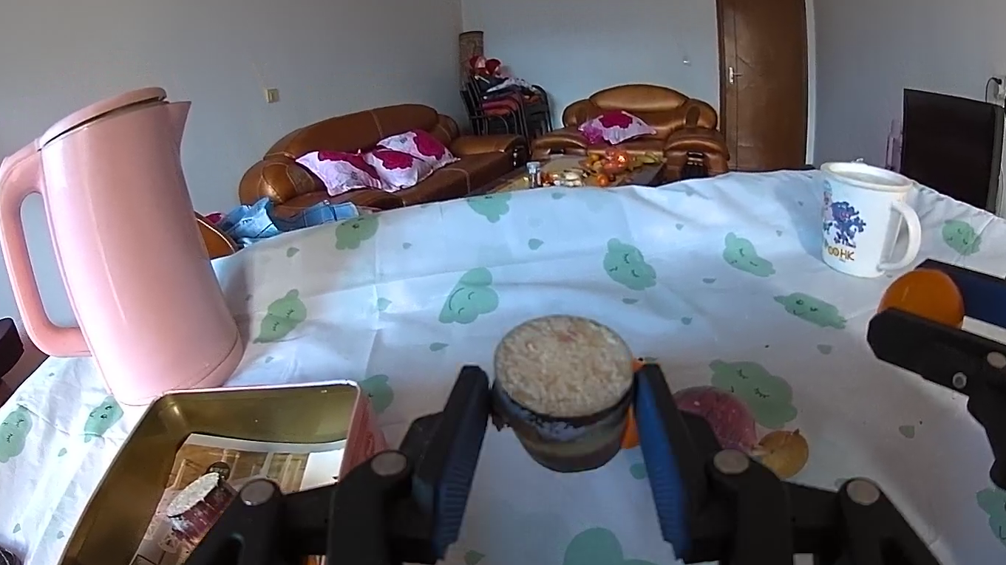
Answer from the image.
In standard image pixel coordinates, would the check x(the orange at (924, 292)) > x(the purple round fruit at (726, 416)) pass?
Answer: Yes
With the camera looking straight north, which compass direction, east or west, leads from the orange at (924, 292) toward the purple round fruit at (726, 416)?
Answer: West
